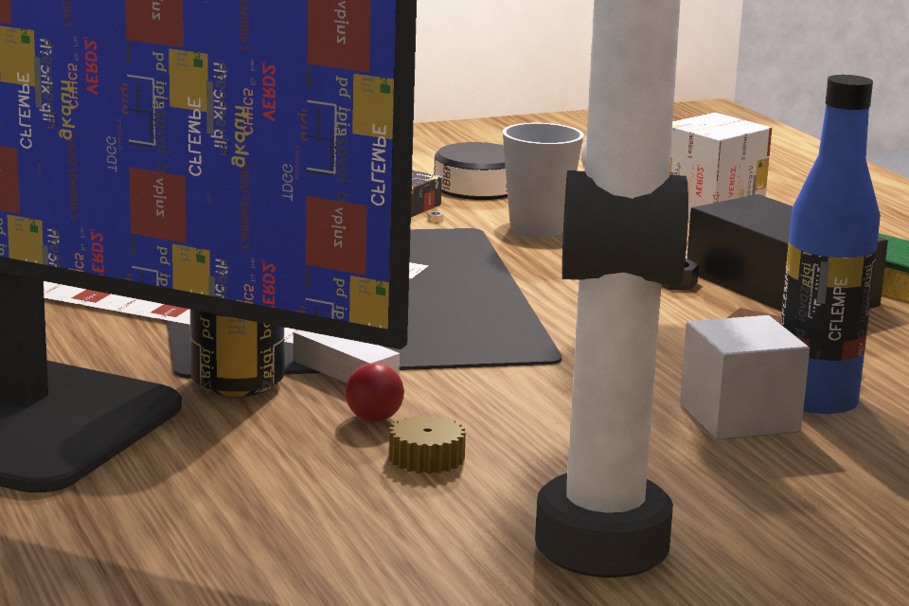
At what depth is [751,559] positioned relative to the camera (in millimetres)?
1114

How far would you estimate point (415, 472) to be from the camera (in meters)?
1.209

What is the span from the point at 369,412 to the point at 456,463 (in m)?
0.081

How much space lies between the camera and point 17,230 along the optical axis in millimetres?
1204

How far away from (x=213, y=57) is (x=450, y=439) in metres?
0.288

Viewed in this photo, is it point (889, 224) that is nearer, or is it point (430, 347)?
point (430, 347)

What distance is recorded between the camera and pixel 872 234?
1.288 metres

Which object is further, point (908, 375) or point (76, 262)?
point (908, 375)

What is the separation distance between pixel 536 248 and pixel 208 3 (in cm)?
60.1

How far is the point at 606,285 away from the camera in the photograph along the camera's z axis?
1041mm

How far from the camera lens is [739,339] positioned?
50.30 inches

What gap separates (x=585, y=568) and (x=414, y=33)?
31.8cm

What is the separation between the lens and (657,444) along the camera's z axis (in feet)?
4.147

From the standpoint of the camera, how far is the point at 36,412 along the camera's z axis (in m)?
1.254

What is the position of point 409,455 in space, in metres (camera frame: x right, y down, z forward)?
(-0.029, 0.097, 1.207)

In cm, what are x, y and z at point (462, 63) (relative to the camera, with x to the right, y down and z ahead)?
(0.9, -25.7, 203.4)

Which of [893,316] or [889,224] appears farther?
[889,224]
